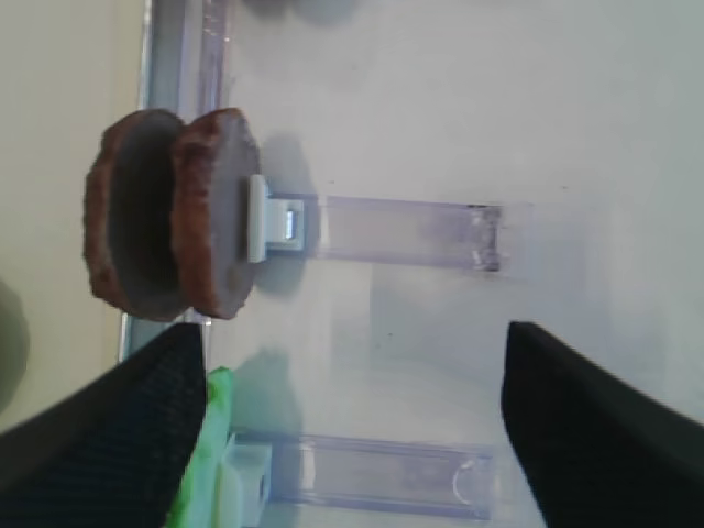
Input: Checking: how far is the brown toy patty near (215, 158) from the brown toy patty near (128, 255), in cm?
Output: 5.0 centimeters
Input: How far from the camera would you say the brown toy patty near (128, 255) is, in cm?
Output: 20.3 centimeters
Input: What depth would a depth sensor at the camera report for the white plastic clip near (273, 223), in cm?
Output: 24.5 centimeters
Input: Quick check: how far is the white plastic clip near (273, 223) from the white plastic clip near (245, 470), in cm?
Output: 11.3 centimeters
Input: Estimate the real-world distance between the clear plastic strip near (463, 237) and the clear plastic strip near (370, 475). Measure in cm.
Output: 13.2 centimeters
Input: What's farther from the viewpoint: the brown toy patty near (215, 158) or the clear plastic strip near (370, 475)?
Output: The clear plastic strip
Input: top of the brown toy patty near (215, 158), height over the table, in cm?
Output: 9.6 centimeters
